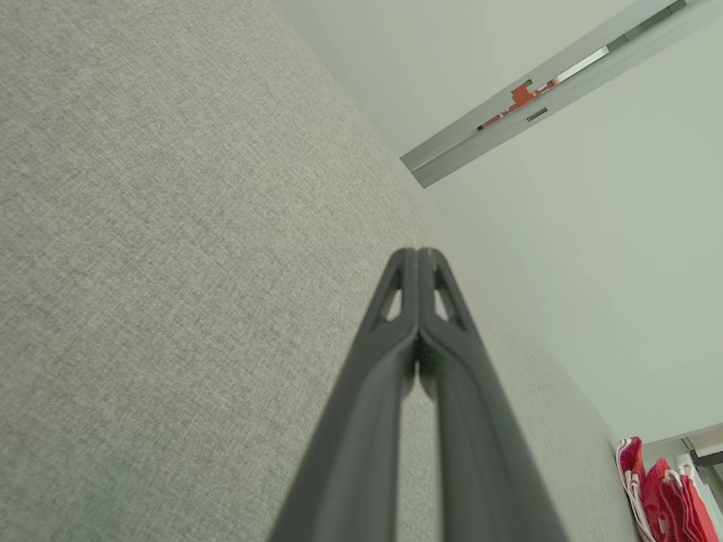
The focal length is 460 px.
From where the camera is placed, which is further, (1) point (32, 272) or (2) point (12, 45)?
(2) point (12, 45)

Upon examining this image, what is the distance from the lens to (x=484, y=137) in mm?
740

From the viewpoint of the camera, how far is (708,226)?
748 mm

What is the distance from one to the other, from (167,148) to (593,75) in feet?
2.161

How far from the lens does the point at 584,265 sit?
856mm

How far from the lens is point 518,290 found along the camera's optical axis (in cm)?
92.5

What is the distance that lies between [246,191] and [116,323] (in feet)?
0.338

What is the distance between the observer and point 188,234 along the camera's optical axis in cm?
21.7

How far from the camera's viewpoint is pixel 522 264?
0.885 meters

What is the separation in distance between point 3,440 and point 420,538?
7.76 inches

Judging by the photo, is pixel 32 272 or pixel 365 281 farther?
pixel 365 281

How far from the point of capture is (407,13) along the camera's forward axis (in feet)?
2.117

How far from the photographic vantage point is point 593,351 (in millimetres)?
989

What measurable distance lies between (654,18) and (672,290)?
524 millimetres

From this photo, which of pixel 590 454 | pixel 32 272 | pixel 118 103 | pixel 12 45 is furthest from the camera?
pixel 590 454

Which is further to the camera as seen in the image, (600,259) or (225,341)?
(600,259)

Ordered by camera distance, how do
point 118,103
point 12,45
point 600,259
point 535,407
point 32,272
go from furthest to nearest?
1. point 600,259
2. point 535,407
3. point 118,103
4. point 12,45
5. point 32,272

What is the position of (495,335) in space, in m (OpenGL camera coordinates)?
(0.130, -0.062, -0.432)

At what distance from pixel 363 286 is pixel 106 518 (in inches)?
7.09

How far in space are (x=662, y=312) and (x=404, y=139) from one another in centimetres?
64.2

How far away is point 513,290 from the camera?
92.5cm

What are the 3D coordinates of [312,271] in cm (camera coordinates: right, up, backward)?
(-2.8, 0.0, -26.9)

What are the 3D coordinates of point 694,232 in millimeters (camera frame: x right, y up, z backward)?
(605, 68, -761)
